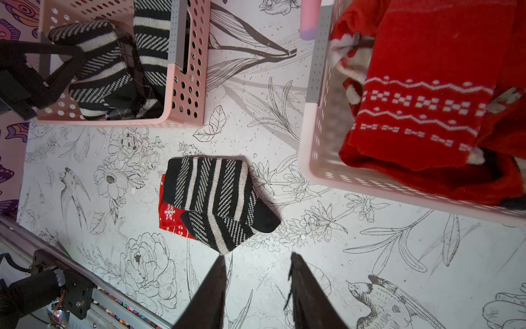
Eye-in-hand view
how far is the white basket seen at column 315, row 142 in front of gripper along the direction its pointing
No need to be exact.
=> approximately 10 centimetres
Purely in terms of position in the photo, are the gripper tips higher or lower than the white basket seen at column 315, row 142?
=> lower
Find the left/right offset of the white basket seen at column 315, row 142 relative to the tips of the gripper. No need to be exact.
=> 5 centimetres to the right
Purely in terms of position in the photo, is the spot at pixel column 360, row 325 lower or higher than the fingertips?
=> lower
